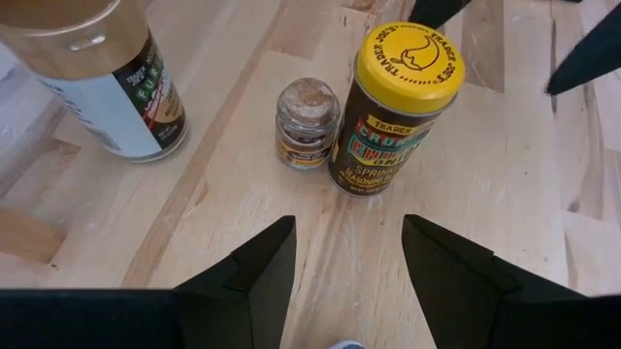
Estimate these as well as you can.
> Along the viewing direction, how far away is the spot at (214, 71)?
26.6 cm
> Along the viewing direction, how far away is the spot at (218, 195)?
21.8 cm
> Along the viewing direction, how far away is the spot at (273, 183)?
22.6 cm
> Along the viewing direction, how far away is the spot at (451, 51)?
14.4 cm
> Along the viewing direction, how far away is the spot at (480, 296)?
6.1 cm
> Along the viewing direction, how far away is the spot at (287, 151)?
21.2 cm
